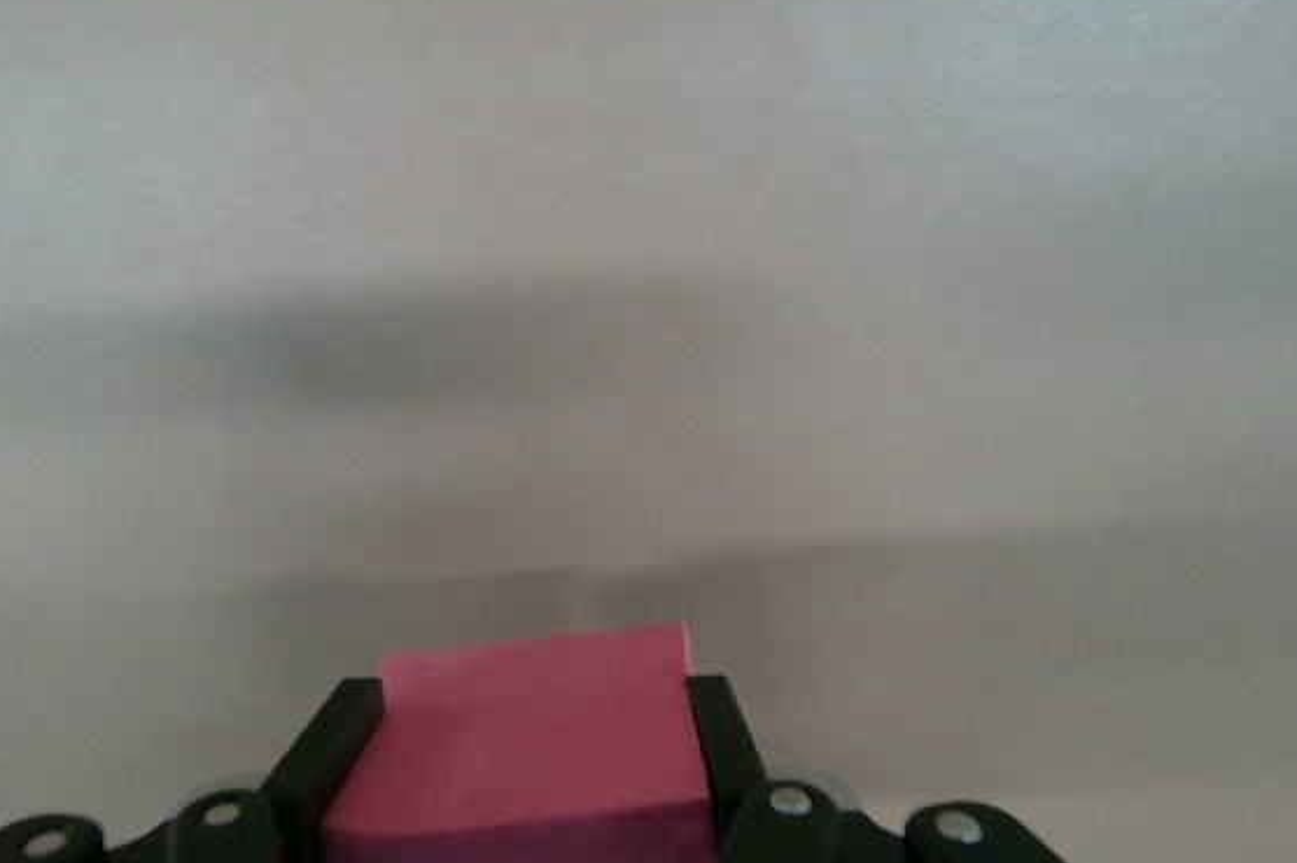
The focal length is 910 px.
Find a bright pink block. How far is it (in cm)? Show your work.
Position in the image: (523, 796)
Edge pixels: (348, 781), (705, 781)
Span in the image = 705 - 348 = 357 px
Physical span: about 5.1 cm
Distance = focal length * physical span / span in the image = 910 * 5.1 / 357 = 13.0 cm
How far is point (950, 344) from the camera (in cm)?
20.9
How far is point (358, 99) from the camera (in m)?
0.215
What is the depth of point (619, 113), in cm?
20.8
